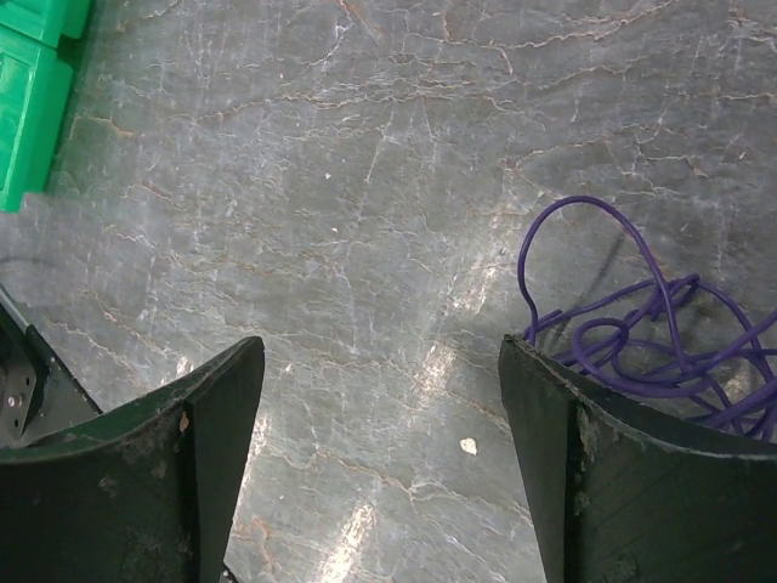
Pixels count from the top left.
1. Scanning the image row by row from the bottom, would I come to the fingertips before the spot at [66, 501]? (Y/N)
N.
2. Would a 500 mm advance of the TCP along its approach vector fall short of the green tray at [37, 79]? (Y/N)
N.
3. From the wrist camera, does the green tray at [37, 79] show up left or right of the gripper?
Left.
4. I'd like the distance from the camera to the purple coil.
~150 mm.
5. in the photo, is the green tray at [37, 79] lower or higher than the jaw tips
Higher.
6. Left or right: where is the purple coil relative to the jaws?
Right.
